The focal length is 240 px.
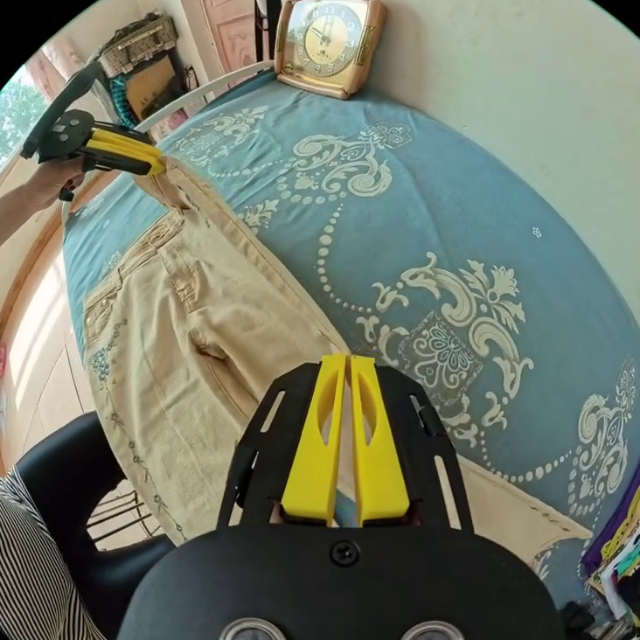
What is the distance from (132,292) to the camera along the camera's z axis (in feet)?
1.162

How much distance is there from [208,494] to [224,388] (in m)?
0.149

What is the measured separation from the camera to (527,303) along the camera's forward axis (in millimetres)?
291

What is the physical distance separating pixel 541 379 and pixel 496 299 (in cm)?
13.8

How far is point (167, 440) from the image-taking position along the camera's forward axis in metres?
0.280

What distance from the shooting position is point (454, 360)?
0.923 feet

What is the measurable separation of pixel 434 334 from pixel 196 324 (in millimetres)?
307

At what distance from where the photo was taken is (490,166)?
388 millimetres

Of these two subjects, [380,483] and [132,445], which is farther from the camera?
[132,445]

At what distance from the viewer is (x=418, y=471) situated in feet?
0.192

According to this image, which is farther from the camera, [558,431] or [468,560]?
[558,431]

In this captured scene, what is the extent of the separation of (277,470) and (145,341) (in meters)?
0.362

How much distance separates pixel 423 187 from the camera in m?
0.377

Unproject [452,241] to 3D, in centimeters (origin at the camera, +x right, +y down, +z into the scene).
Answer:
(19.8, -12.8, 33.6)

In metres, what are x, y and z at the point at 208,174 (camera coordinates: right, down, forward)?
(-0.239, -0.315, 0.456)

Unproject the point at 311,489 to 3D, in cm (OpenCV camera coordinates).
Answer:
(-0.3, 4.6, 5.6)

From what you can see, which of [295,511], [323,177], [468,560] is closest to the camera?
[468,560]

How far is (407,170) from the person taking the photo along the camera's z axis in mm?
394

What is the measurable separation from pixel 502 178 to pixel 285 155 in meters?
0.436

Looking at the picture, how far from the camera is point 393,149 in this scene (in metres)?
0.417

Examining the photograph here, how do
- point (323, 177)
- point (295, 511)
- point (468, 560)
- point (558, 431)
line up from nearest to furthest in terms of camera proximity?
1. point (468, 560)
2. point (295, 511)
3. point (558, 431)
4. point (323, 177)

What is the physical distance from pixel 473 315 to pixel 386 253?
0.150 metres
